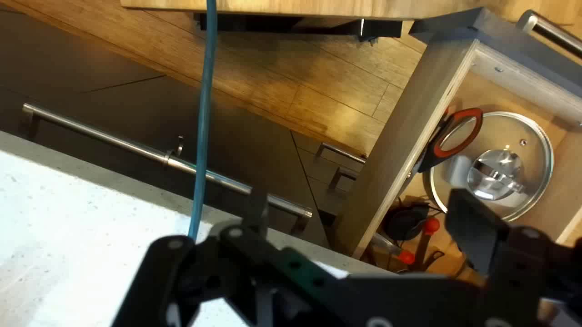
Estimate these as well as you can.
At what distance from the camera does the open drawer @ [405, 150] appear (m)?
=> ~0.404 m
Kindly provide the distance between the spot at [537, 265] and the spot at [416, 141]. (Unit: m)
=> ~0.311 m
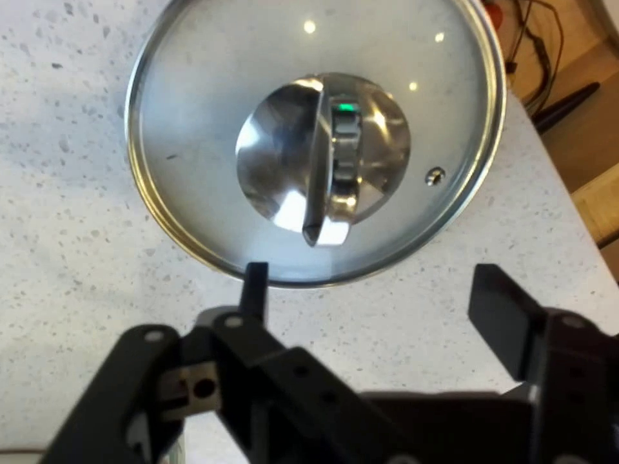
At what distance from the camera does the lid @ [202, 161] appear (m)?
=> ~0.222 m
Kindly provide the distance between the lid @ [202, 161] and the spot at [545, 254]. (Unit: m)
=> ~0.214 m
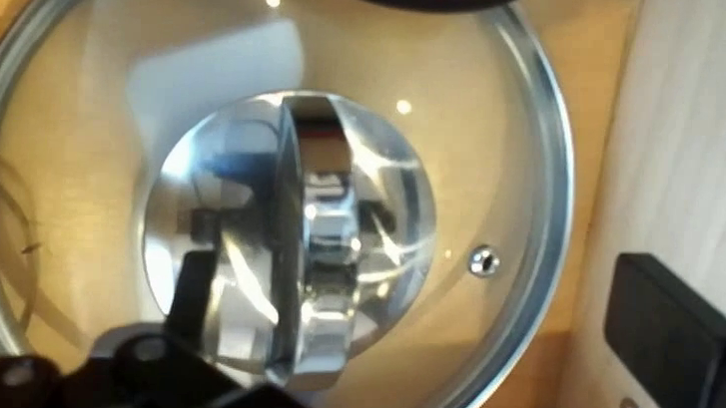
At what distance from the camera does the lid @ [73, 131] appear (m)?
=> ~0.193 m
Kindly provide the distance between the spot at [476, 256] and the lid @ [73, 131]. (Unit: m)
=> ~0.132 m
